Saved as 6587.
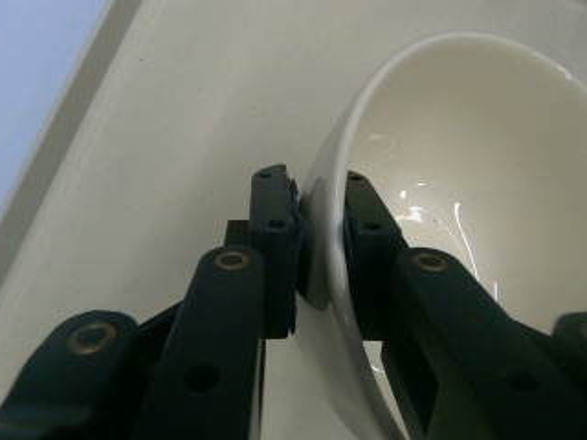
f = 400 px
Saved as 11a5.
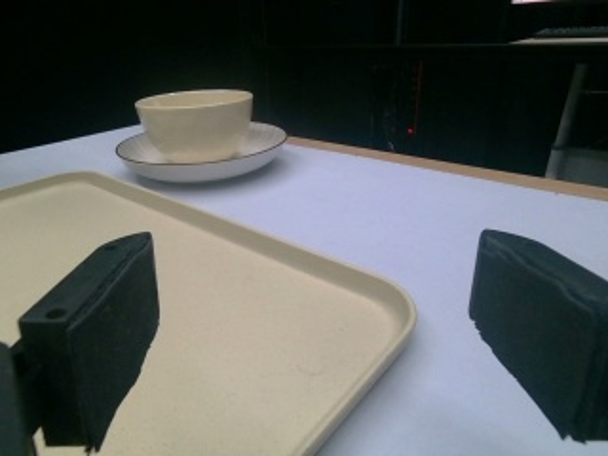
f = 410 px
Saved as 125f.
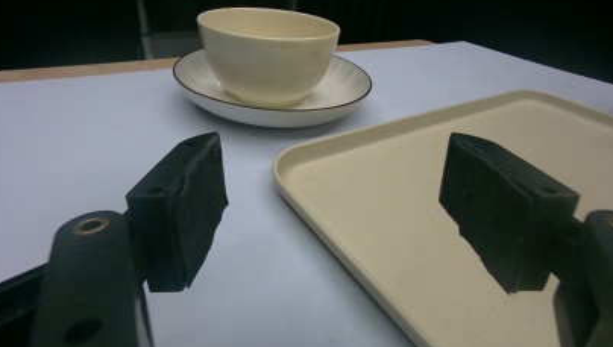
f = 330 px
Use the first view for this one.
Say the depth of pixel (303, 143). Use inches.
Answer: 7.3
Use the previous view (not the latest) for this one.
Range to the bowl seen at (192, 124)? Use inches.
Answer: 14.9
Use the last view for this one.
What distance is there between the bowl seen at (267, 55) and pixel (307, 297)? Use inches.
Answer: 6.8
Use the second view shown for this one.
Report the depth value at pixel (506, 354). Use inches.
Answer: 3.6
